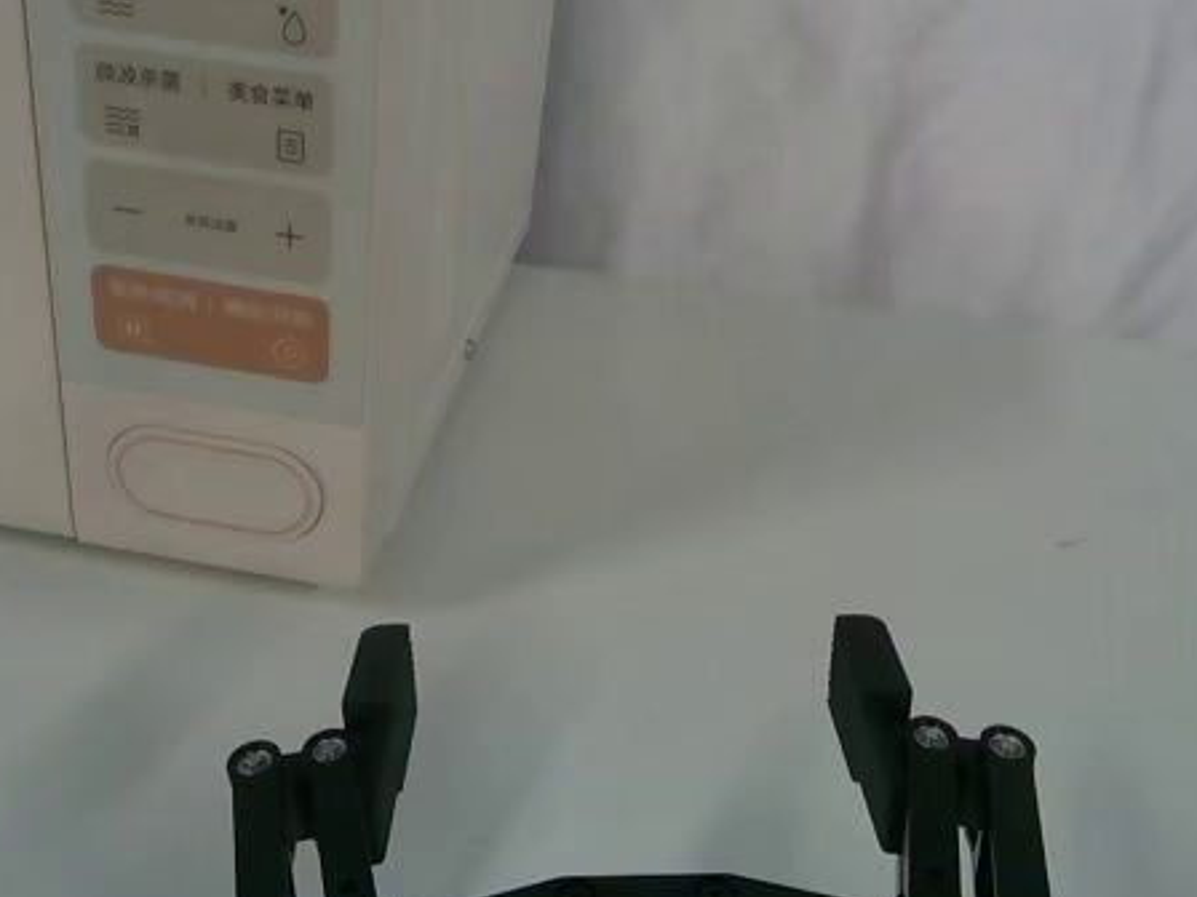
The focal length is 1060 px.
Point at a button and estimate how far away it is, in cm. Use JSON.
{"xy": [233, 484], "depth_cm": 27.0}
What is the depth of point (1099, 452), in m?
0.43
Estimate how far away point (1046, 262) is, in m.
0.60
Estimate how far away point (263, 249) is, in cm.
24.1
